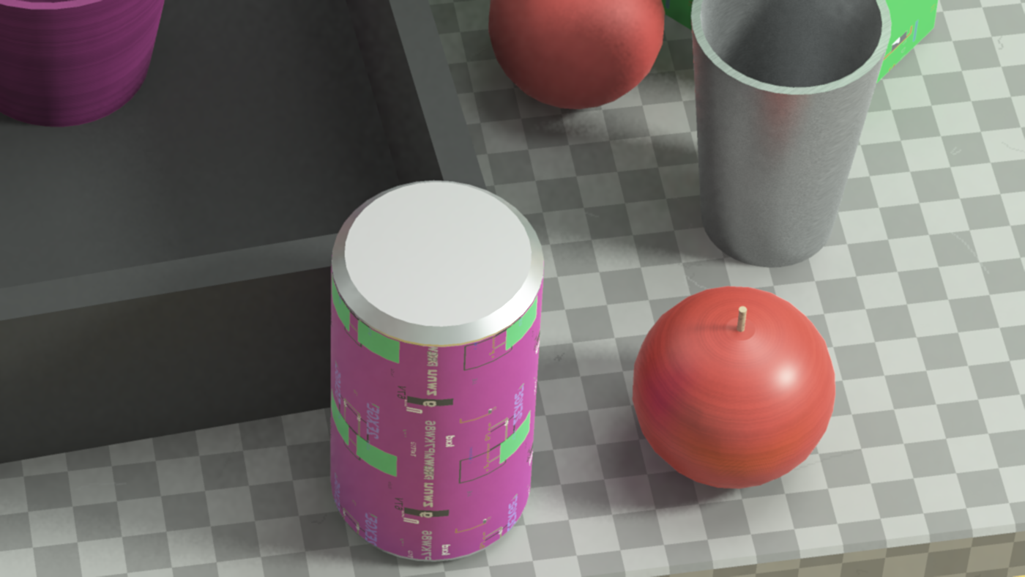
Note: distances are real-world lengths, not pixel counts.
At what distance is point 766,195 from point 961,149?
0.10 meters

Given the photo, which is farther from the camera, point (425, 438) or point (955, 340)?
point (955, 340)

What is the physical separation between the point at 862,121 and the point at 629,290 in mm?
103

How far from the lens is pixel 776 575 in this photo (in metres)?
1.48

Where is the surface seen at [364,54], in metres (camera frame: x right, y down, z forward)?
(-0.053, -0.083, 1.595)

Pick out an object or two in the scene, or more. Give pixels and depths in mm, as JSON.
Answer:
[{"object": "cup", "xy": [780, 133], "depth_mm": 1483}]

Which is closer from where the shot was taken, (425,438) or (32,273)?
(425,438)

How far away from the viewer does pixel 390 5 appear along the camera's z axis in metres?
1.52

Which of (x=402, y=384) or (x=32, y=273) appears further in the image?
(x=32, y=273)

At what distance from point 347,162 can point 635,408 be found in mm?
160

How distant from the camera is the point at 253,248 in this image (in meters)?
1.45

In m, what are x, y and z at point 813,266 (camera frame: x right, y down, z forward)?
(0.104, -0.008, 1.550)

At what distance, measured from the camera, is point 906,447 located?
1.50 m

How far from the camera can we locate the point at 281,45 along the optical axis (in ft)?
5.26

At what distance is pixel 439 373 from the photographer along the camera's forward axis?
1383 millimetres

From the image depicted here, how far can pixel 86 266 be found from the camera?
153.6cm

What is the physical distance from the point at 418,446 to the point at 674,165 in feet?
0.68

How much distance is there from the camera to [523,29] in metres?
1.56
